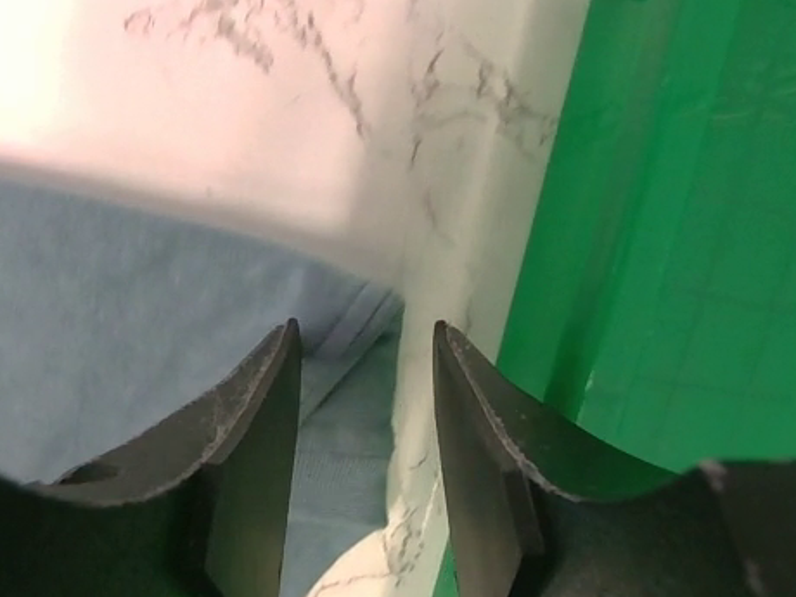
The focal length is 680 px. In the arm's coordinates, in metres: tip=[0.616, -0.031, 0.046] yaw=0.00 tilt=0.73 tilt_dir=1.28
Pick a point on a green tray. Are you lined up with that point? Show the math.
Green tray: pixel (720, 298)
Spot straight below the gripper: (352, 325)
Gap right in the picture ≈ 0.111 m
Gap up in the picture ≈ -0.003 m
Picture right, in the arm's axes = (cos(yaw), sin(yaw)) = (cos(0.00), sin(0.00)) = (1.000, 0.000)
Picture up, in the arm's axes = (-sin(yaw), cos(yaw)) = (0.000, 1.000)
Move = gap right · picture right + gap up · picture up = 0.111 · (1.000, 0.000) + (-0.003) · (0.000, 1.000) = (0.111, -0.003) m
Target = tip + move = (0.616, -0.031) + (0.111, -0.003) = (0.727, -0.034) m
Length of the move = √(0.111² + (-0.003)²) = 0.111 m
Lined up (within 0.02 m)? 0.111 ≥ 0.02, so no
